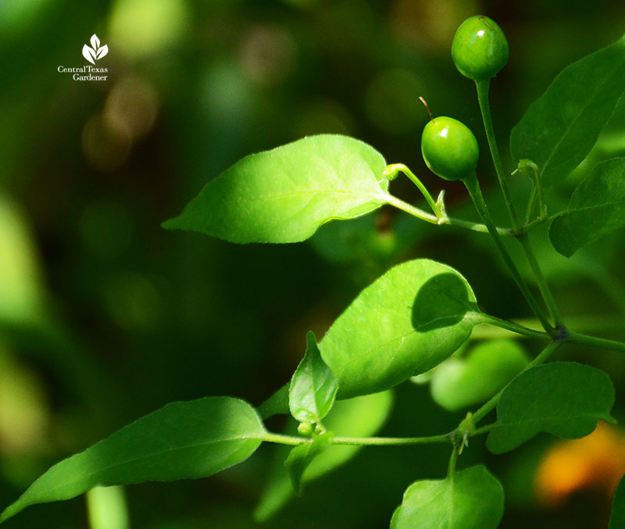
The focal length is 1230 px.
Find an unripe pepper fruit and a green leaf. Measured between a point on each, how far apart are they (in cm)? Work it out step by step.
Unripe pepper fruit: at (480, 48), depth ≈ 14.8 cm
Green leaf: at (289, 191), depth ≈ 15.4 cm
Gap across the image ≈ 2.8 cm
Depth gap = 15.4 − 14.8 = 0.6 cm
Straight-line distance = √(gap across the image² + depth gap²) = √(2.8² + 0.6²) = 2.9 cm
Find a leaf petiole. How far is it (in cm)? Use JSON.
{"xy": [359, 441], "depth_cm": 15.1}
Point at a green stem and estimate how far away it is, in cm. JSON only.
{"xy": [508, 201], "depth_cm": 14.9}
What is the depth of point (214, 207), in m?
0.16
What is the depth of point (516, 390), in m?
0.15
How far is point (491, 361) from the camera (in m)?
0.19
